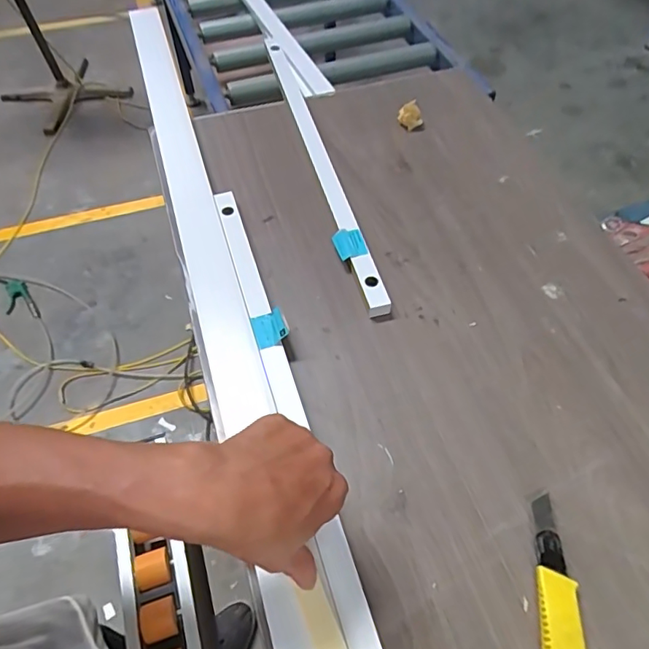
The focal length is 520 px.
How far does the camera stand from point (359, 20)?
163.8cm

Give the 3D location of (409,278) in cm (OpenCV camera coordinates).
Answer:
(9.6, -5.1, 58.7)

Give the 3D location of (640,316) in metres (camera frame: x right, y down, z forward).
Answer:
(0.334, -0.008, 0.550)

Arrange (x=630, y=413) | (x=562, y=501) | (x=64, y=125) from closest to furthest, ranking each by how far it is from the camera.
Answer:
(x=562, y=501), (x=630, y=413), (x=64, y=125)

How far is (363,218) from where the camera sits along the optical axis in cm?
62.2

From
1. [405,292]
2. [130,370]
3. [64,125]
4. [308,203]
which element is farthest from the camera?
[64,125]

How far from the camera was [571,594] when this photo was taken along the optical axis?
0.386 metres

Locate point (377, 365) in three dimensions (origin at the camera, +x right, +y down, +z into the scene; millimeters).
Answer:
(53, 41, 521)

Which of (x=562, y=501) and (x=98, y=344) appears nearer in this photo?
(x=562, y=501)

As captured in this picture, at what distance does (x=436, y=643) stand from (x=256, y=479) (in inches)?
8.29

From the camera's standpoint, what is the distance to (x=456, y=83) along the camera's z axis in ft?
2.567

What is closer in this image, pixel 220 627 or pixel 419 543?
pixel 419 543

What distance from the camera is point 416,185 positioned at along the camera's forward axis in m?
0.683

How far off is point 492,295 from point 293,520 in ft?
1.209

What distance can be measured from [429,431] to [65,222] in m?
1.827

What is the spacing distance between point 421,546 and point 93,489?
0.268 m

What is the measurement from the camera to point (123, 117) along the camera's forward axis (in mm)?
2341

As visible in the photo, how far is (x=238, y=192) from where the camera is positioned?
0.689 metres

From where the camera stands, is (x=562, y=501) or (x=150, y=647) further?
(x=562, y=501)

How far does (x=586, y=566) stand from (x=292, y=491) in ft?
0.876

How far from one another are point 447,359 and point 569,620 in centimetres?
23.9

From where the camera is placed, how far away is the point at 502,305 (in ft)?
1.860

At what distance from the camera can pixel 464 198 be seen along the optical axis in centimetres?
66.6
